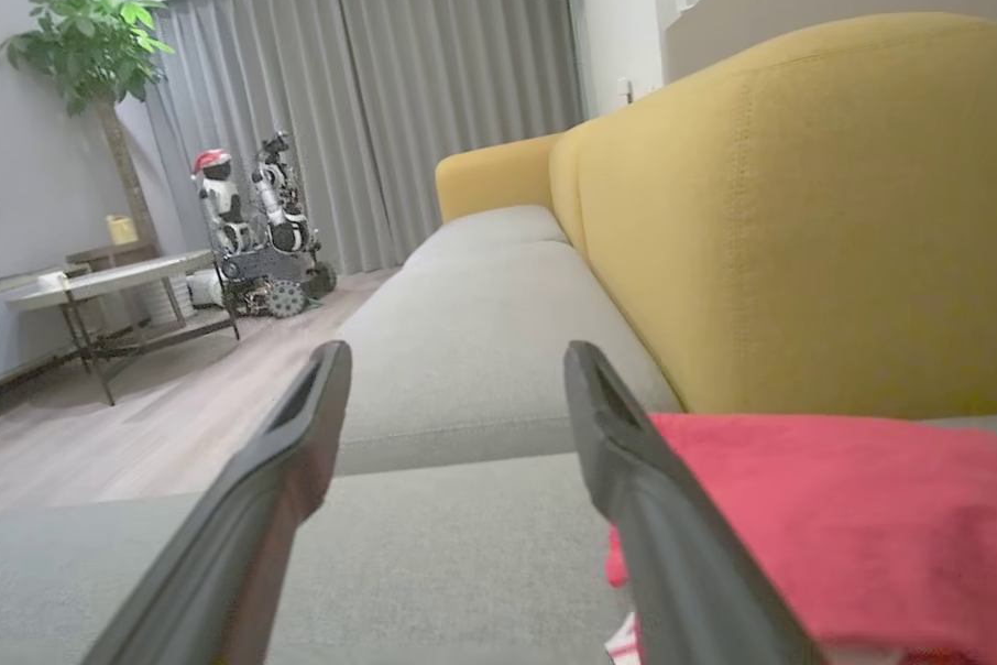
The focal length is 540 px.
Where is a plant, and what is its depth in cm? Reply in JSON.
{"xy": [90, 46], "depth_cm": 285.2}
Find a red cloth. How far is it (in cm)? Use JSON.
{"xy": [937, 542], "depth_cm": 19.4}
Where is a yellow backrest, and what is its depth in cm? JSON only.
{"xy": [824, 189], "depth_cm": 45.6}
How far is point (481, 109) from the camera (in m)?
3.545
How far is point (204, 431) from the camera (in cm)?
161.5
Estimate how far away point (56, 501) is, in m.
1.342
